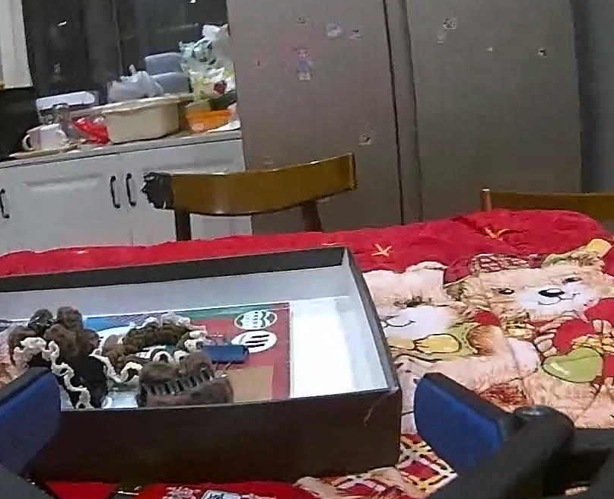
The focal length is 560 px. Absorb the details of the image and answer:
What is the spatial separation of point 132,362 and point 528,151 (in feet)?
4.300

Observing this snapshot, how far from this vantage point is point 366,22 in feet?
4.314

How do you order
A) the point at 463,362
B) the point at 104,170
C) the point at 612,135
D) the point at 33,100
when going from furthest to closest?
1. the point at 33,100
2. the point at 104,170
3. the point at 612,135
4. the point at 463,362

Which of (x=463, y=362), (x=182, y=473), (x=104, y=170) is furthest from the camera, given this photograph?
(x=104, y=170)

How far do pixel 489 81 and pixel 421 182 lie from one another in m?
0.313

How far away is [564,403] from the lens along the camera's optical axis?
267 mm

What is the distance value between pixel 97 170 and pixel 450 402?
6.107 feet

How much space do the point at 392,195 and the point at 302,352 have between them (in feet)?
3.708

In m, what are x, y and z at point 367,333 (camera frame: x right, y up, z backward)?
(0.036, -0.049, -0.327)

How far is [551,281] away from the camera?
0.413m

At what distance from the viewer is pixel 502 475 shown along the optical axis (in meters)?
0.071

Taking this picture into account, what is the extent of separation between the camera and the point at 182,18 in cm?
207.9

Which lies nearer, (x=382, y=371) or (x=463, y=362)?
(x=382, y=371)

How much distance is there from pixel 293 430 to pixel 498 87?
1.315 meters

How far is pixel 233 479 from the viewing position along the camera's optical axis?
0.236 m

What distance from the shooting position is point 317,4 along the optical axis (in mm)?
1306

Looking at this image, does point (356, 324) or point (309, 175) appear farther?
point (309, 175)

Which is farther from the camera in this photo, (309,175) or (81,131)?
(81,131)

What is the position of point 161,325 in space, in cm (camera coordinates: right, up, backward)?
(-9.5, -5.1, -36.5)

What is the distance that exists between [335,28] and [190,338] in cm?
115.5

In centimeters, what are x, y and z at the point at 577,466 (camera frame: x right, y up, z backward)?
(4.6, -3.6, -8.2)

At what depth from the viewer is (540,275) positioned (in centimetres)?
42.7

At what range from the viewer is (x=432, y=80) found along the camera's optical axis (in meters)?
1.349
